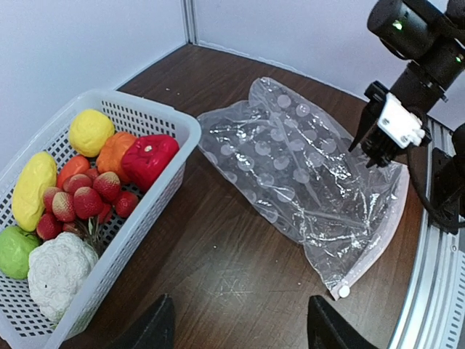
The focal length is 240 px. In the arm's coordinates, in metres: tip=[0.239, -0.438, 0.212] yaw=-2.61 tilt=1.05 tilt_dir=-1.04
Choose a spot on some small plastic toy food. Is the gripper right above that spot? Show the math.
Small plastic toy food: pixel (149, 156)
Spot straight below the gripper: (241, 325)
Gap right in the image ~ -0.113 m
Gap up in the image ~ 0.178 m
Image right, in the arm's axes = (cos(yaw), sin(yaw)) = (cos(-2.61), sin(-2.61)) = (-0.862, -0.507)
Image up, in the arm's axes = (-sin(yaw), cos(yaw)) = (0.507, -0.862)
Move = gap right * image right + gap up * image up = -0.113 * (-0.862, -0.507) + 0.178 * (0.507, -0.862) = (0.188, -0.096) m
Target = tip + move = (0.239, -0.438) + (0.188, -0.096) = (0.427, -0.534) m
Length of the move = sqrt(0.188**2 + (-0.096)**2) = 0.211 m
Lined up (within 0.02 m)? 0.211 >= 0.02, so no
